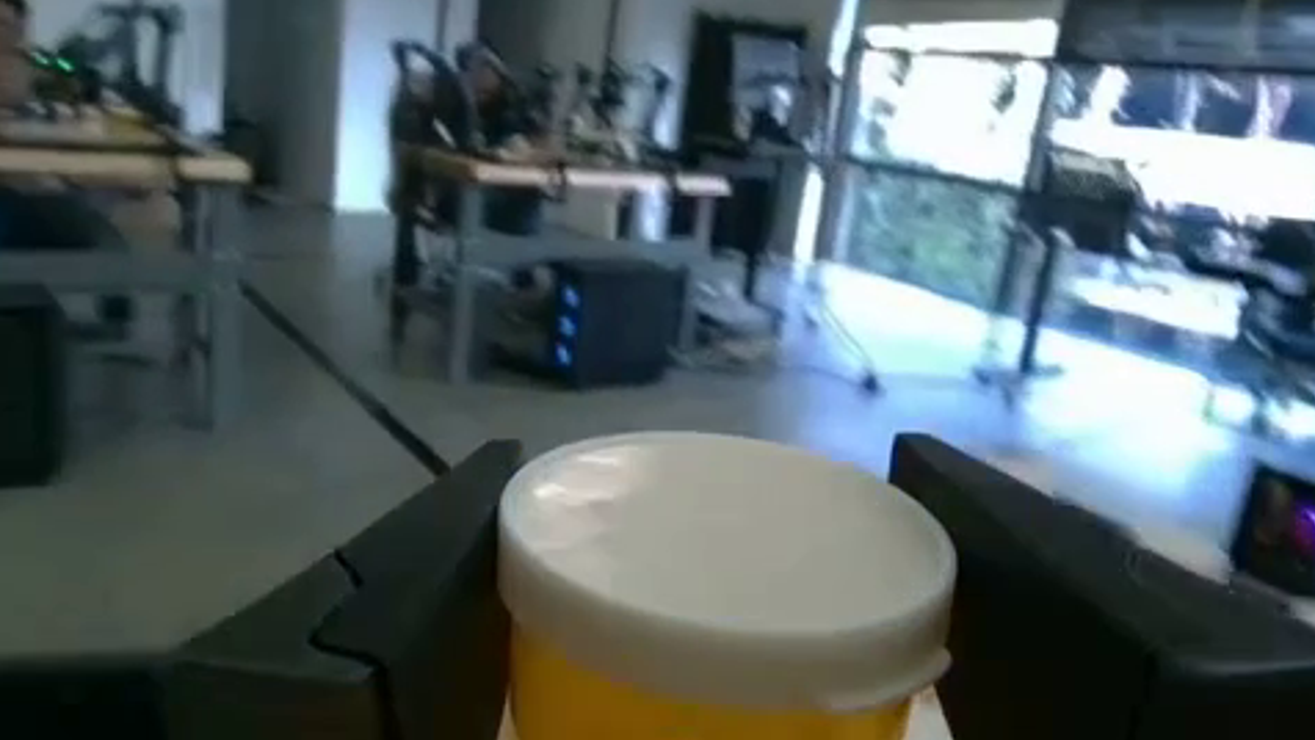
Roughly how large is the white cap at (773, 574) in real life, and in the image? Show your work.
True span ≈ 3.9 cm
Endpoints: (502, 548), (950, 592)
Span in pixels = sqrt((950 - 502)^2 + (592 - 548)^2) = 450 px
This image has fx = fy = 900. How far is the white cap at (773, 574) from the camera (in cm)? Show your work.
Depth = focal length * true span / span in pixels = 900 * 3.9 / 450 = 7.8 cm
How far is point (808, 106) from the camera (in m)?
4.289
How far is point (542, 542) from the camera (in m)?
0.078
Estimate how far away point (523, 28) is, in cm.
523.6
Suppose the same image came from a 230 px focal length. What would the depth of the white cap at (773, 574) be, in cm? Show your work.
Depth = focal length * true span / span in pixels = 230 * 3.9 / 450 = 2.0 cm
